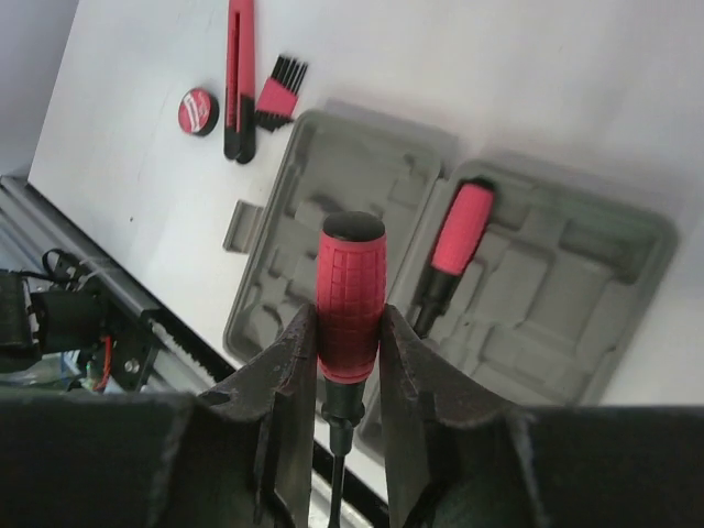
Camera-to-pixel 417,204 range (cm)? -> 29.1
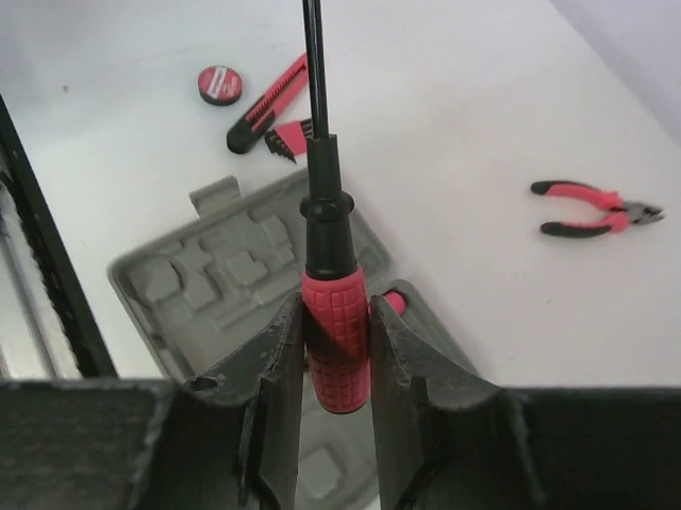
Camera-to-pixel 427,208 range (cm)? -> 42.2
